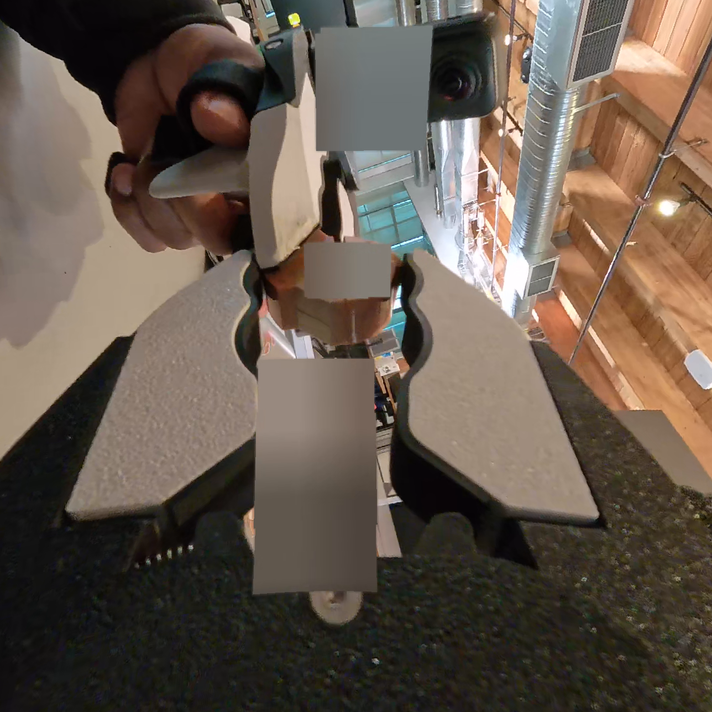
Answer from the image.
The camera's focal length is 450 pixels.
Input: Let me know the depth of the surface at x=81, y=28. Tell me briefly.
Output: The z-distance from the camera to the surface at x=81, y=28 is 182 millimetres.
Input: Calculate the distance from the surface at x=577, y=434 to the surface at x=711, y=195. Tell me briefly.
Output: The surface at x=577, y=434 and the surface at x=711, y=195 are 4037 millimetres apart.
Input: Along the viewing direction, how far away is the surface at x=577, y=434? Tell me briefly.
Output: The surface at x=577, y=434 lies at roughly 78 millimetres from the camera.
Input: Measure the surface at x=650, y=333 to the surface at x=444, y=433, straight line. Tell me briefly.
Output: Between the surface at x=650, y=333 and the surface at x=444, y=433, the distance is 5346 millimetres.
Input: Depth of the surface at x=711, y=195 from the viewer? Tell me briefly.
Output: The camera sees the surface at x=711, y=195 at a depth of 3093 millimetres.
